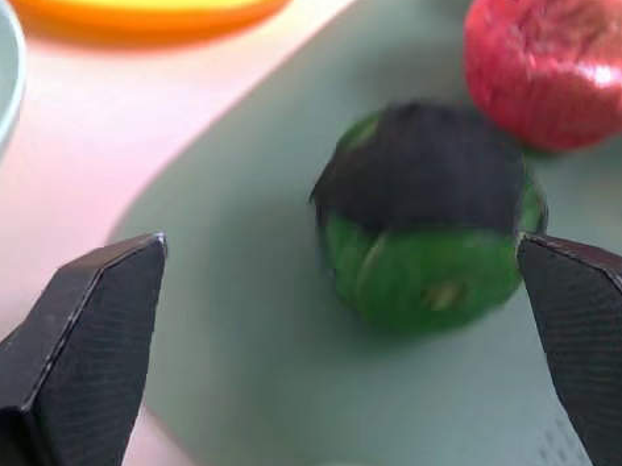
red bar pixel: no red bar in this image
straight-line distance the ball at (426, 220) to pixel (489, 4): 109 mm
